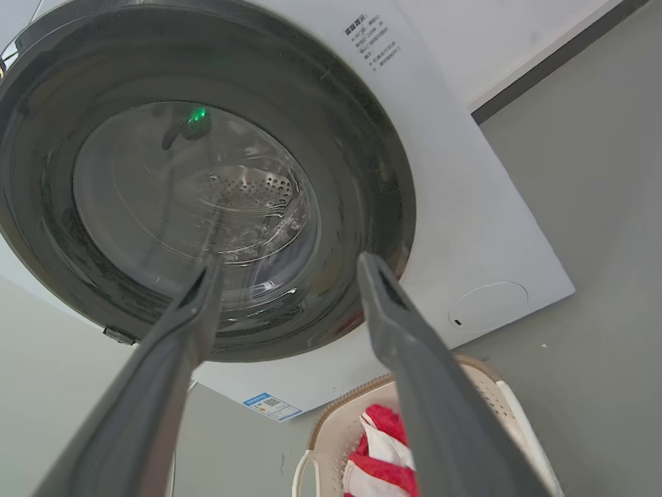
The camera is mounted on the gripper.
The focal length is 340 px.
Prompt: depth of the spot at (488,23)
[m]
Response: 0.844 m.

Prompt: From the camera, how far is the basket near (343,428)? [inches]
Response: I'd estimate 22.4 in.

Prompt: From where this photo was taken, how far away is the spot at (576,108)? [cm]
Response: I'd say 79.4 cm.

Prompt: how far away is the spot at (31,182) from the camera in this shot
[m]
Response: The depth is 0.341 m.

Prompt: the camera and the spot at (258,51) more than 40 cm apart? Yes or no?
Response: No.

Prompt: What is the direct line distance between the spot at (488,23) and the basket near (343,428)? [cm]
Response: My estimate is 94.4 cm.

